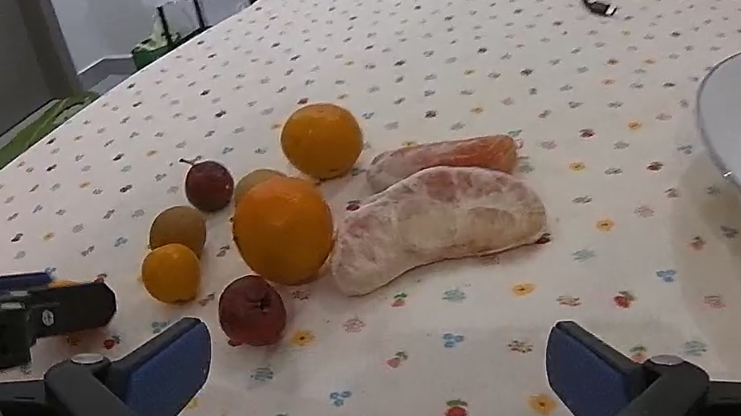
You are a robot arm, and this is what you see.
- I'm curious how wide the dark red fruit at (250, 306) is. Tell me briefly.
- About 24 millimetres, judging by the image.
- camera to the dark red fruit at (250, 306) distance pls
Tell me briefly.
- Estimated at 203 millimetres.
